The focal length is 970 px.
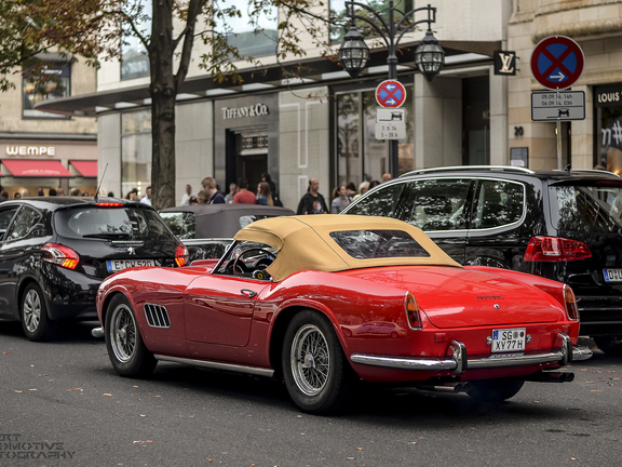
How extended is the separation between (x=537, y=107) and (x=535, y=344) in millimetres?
5125

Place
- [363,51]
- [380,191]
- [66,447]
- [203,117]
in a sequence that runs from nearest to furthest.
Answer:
[66,447] < [380,191] < [363,51] < [203,117]

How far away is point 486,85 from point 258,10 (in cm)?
629

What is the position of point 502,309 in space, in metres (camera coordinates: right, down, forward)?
(1.18, 0.47, 5.97)

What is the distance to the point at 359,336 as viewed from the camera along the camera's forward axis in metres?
5.89

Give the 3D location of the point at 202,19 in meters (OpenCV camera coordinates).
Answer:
(-3.43, -6.75, 30.65)

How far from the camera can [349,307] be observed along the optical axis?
19.6ft

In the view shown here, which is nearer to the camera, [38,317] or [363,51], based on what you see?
[38,317]

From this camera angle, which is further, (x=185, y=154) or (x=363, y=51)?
(x=185, y=154)

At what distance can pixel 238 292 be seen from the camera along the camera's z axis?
685 cm

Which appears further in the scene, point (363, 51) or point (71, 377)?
point (363, 51)

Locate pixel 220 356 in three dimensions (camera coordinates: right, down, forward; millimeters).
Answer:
(-651, 885, 6994)

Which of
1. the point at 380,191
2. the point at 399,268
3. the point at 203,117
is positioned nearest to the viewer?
the point at 399,268

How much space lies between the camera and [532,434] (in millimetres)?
5781

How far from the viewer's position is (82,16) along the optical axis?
808 inches

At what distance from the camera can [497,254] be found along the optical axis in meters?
8.76

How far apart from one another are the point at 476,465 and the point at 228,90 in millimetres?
24990

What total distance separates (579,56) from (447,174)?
240 cm

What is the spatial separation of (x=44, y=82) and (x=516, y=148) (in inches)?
424

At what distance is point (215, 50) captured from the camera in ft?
68.5

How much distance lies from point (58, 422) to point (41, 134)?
5035 cm

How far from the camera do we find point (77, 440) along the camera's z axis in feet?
18.5

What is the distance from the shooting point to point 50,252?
1058 cm
